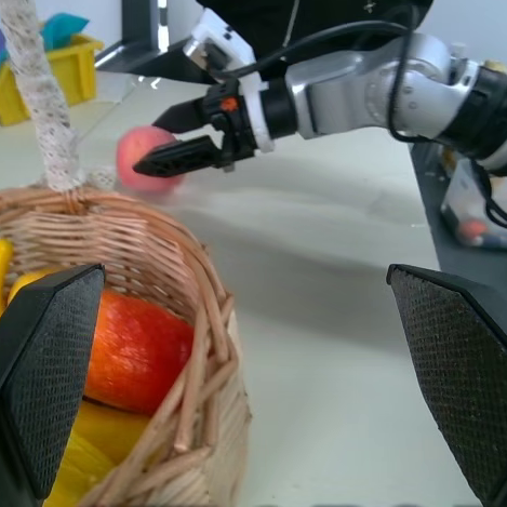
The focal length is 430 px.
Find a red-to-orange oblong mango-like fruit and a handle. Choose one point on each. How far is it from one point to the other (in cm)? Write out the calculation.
Red-to-orange oblong mango-like fruit: pixel (142, 342), depth: about 20.1 cm
Handle: pixel (39, 88), depth: about 19.6 cm
Gap across the image: about 12.7 cm
Depth gap = 20.1 - 19.6 = 0.5 cm
Distance = sqrt(gap across the image^2 + depth gap^2) = sqrt(12.7^2 + 0.5^2) = 12.7 cm
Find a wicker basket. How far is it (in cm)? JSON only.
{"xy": [185, 461], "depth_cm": 12.2}
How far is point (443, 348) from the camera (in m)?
0.078
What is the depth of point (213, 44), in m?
0.317
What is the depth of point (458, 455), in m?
0.075
